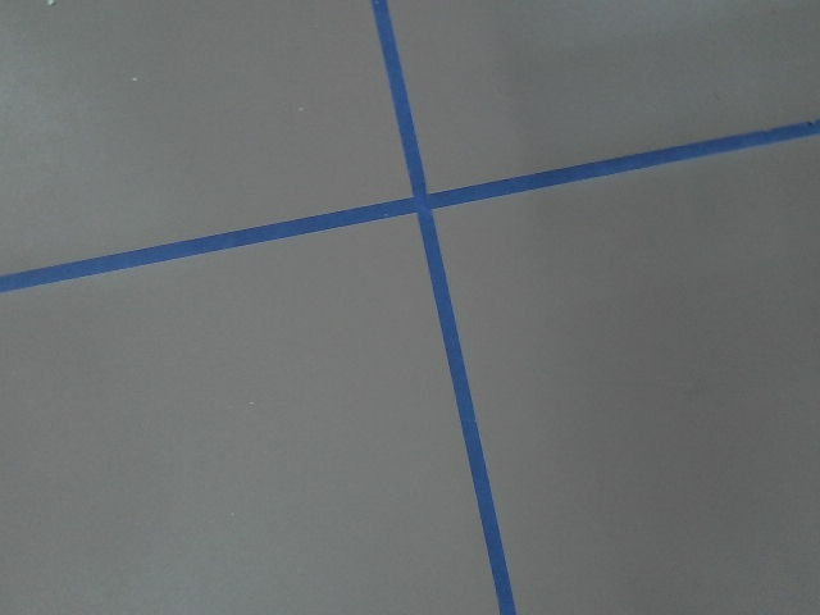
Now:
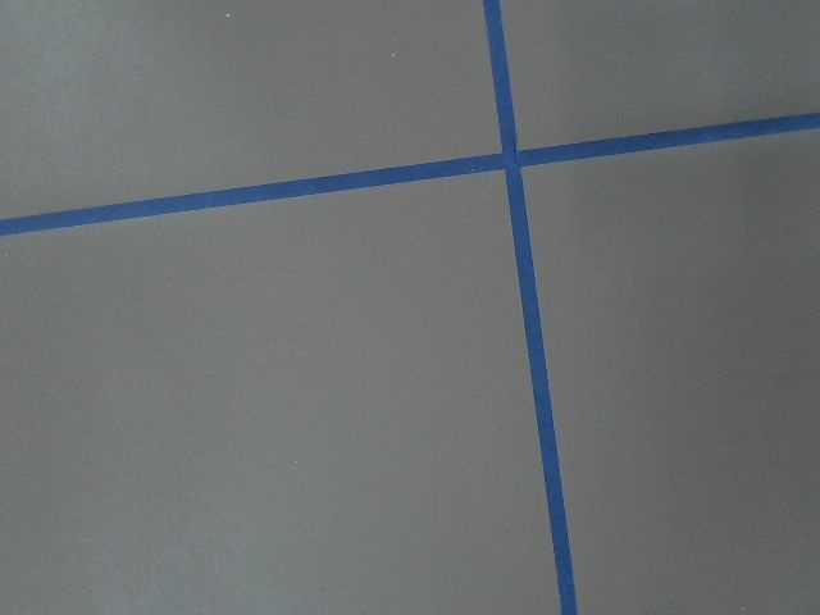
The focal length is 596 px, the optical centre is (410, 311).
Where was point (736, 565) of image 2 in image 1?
[667, 575]
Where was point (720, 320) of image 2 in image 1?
[630, 341]
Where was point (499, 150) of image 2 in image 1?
[409, 195]
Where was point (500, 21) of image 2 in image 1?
[402, 72]
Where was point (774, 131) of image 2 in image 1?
[664, 161]
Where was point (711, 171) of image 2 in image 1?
[610, 202]
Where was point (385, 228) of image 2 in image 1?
[305, 276]
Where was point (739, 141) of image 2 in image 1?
[633, 173]
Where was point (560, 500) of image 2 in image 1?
[495, 528]
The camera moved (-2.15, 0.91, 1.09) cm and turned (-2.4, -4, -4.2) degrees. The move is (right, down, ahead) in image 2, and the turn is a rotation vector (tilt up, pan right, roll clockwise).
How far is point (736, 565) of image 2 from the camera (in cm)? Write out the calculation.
Same point in image 1: (667, 575)
Lens distortion: small
Without the rotation = (667, 575) rotated by (2.4, 4, 4.2) degrees = (693, 573)
Disparity in x = 693 - 736 = -43 px
Pixels from centre = 693 - 410 = 283 px
Depth = (focal length * move right - pixels from centre * move ahead) / disparity = (596 * (-2.15) - 283 * 1.09) / (-43) = (-1281.4 - 308.47) / (-43) = -1589.87 / (-43) = 37.0 cm
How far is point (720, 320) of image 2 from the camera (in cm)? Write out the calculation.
Same point in image 1: (630, 341)
Lens distortion: small
Without the rotation = (630, 341) rotated by (2.4, 4, 4.2) degrees = (676, 335)
Disparity in x = 676 - 720 = -44 px
Pixels from centre = 676 - 410 = 266 px
Depth = (focal length * move right - pixels from centre * move ahead) / disparity = (596 * (-2.15) - 266 * 1.09) / (-44) = (-1281.4 - 289.94) / (-44) = -1571.34 / (-44) = 35.7 cm
